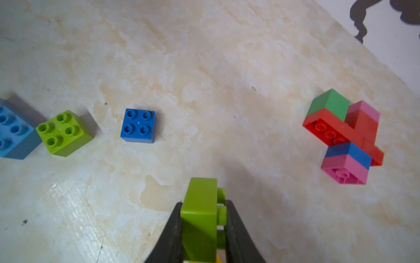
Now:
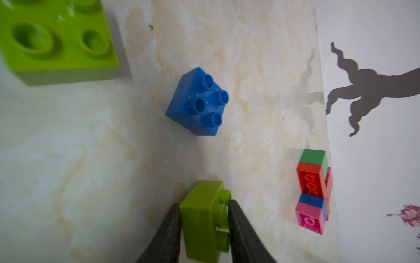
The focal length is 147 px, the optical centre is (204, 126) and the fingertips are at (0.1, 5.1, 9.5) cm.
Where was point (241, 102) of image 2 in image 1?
[188, 104]
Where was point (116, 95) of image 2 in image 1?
[97, 144]
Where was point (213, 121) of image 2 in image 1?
[140, 133]
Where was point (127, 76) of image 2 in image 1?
[100, 133]
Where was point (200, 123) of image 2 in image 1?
[136, 137]
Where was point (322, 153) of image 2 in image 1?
[328, 92]
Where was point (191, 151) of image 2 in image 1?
[151, 154]
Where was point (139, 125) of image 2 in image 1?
[112, 153]
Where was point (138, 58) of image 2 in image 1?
[103, 121]
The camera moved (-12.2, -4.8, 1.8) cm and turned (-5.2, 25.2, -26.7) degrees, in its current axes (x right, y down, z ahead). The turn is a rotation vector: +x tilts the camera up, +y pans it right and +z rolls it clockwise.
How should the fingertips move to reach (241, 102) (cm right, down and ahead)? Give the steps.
In image 1: (188, 104)
Lens distortion: small
Corrected for the turn = (188, 104) rotated by (5.2, -25.2, 26.7) degrees = (134, 64)
Shift in x = 134 − 241 = -107 px
Pixels from centre = 134 − 204 = -70 px
Depth = (focal length × move right − pixels from centre × move ahead) ÷ shift = (147 × (-12.2) − (-70) × 1.8) ÷ (-107) = (-1793.4 − (-126)) ÷ (-107) = -1667.4 ÷ (-107) = 15.6 cm
Right of the camera = (x − centre x) × depth ÷ focal length = (241 − 204) × 15.6 ÷ 147 = 3.9 cm
Down from the camera = (y − centre y) × depth ÷ focal length = (102 − 126) × 15.6 ÷ 147 = -2.5 cm
Offset = (right, down, depth) − fingertips = (3.9, -2.5, 15.6) − (0.1, 5.1, 9.5) = (3.8, -7.6, 6.1) cm
Between the fingers? no
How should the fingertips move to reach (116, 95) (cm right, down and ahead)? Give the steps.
In image 1: (97, 144)
Lens distortion: small
Corrected for the turn = (97, 144) rotated by (5.2, -25.2, 26.7) degrees = (-53, 32)
Shift in x = -53 − 116 = -169 px
Pixels from centre = -53 − 204 = -257 px
Depth = (focal length × move right − pixels from centre × move ahead) ÷ shift = (147 × (-12.2) − (-257) × 1.8) ÷ (-169) = (-1793.4 − (-462.6)) ÷ (-169) = -1330.8 ÷ (-169) = 7.9 cm
Right of the camera ≈ -4.7 cm
Down from the camera ≈ -1.5 cm
Offset = (right, down, depth) − fingertips = (-4.7, -1.5, 7.9) − (0.1, 5.1, 9.5) = (-4.8, -6.6, -1.6) cm
Between the fingers? no
